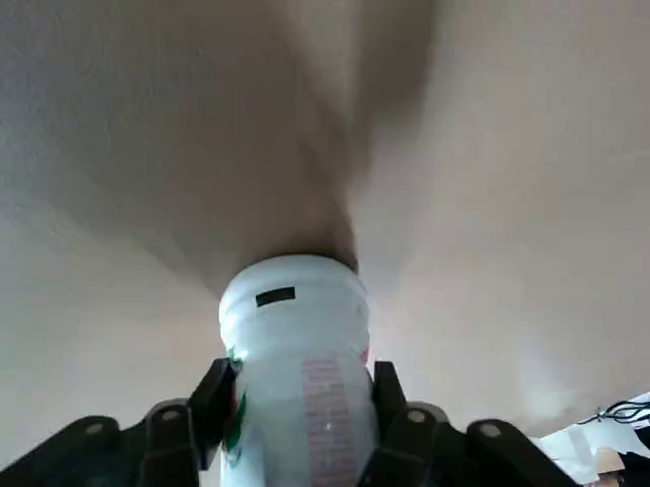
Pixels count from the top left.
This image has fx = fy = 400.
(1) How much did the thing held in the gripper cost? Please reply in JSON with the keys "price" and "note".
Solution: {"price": null, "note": "The photo doesn't show what it cost, so I can't tell."}
(2) how do i move the hand so it points straight at the spot at (297, 336), left/right and up/down
Give it in centimeters. Use a full sentence.
Solution: In the plane perpendicular to the gripper's axis, the tool must move to align with the spot at (297, 336) by 0.2 centimetres to the left and 2.3 centimetres up.
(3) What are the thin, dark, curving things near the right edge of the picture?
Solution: Black cables, it looks like
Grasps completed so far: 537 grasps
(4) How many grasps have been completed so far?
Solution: So far, 537 grasps have been completed.
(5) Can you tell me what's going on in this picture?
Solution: A black two-fingered gripper holds a white plastic container with a printed label against a plain, pale surface, with some dark cables at the lower right.
